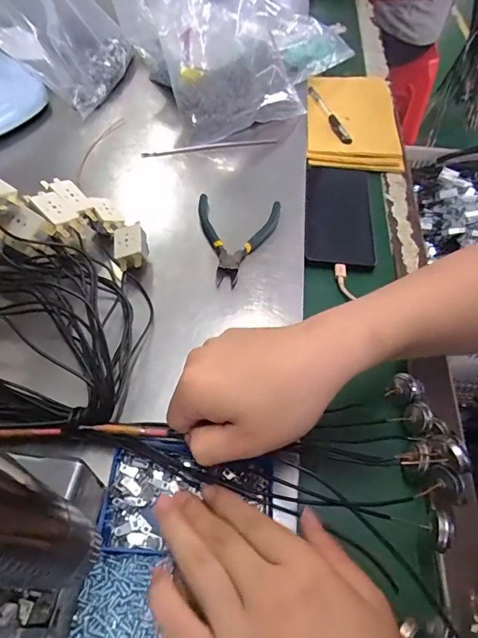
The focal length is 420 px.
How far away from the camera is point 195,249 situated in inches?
17.25

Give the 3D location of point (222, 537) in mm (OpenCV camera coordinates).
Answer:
(-9, 123, 238)

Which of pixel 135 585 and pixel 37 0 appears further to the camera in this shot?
pixel 37 0

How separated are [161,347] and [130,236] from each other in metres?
0.113

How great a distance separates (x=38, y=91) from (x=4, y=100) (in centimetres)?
4.8

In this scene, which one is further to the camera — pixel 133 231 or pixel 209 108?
pixel 209 108

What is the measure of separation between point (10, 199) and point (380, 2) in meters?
1.297

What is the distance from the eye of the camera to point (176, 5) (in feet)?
1.815

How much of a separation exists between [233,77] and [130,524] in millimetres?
516

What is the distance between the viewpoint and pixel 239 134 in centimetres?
55.8

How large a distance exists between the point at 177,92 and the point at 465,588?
0.579 meters

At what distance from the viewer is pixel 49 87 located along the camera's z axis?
572 millimetres

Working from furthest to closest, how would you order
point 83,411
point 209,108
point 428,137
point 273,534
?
point 428,137 → point 209,108 → point 83,411 → point 273,534

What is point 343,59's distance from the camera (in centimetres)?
69.8

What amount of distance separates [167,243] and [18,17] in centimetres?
40.6

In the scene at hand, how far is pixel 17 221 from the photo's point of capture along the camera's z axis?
360 millimetres

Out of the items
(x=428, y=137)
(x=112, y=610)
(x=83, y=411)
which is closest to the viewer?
(x=112, y=610)

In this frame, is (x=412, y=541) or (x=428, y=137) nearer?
(x=412, y=541)

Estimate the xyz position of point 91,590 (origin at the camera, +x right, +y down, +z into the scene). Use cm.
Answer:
(-9.1, 16.8, 26.2)

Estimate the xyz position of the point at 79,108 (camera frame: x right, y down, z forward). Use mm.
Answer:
(-218, -289, 581)

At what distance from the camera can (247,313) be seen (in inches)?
15.60

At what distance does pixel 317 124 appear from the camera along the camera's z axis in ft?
2.083

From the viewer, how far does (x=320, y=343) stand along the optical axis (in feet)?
0.817
